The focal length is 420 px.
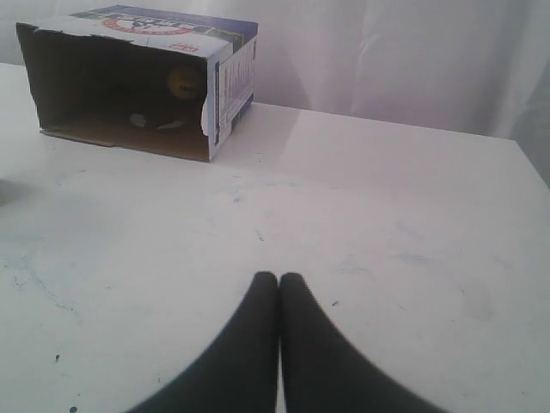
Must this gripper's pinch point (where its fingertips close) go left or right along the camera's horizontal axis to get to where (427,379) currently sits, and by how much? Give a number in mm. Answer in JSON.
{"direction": "right", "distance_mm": 112}

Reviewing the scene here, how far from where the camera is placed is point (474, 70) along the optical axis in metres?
0.690

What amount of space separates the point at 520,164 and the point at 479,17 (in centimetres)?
23.3

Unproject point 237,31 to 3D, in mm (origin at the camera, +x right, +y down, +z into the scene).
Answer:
(-50, -220, 592)

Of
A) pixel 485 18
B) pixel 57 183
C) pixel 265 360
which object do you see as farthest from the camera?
pixel 485 18

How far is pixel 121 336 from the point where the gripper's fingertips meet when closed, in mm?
241

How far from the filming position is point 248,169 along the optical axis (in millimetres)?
559

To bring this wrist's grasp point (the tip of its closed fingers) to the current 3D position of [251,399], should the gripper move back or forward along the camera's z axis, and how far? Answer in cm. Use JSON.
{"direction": "back", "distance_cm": 6.0}

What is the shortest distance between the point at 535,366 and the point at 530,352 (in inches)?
0.56

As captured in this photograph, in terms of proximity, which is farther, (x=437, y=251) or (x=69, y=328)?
(x=437, y=251)

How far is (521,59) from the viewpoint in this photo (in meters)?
0.669

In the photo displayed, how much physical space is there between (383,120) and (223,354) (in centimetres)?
73.6

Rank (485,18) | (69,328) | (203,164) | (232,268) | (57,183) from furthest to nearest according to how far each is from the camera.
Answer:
1. (485,18)
2. (203,164)
3. (57,183)
4. (232,268)
5. (69,328)

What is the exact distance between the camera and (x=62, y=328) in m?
0.318

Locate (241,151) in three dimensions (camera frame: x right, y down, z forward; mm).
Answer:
(-47, -55, 604)

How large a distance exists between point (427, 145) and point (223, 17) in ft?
1.305

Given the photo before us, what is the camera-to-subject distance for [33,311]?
12.90 inches

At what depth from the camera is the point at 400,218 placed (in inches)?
19.56

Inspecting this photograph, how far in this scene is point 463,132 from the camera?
0.752 meters

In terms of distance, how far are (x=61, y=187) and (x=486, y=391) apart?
45.0cm

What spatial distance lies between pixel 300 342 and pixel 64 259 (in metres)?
0.357

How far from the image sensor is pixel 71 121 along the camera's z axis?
60.4 centimetres

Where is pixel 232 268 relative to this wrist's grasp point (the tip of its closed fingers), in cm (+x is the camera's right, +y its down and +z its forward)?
(-4.0, 4.0, 27.4)

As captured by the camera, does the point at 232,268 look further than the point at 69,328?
Yes

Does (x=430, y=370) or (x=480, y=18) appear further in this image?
(x=480, y=18)

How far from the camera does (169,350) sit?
0.312 metres

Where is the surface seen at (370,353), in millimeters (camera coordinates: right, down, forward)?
(75, 127, 330)
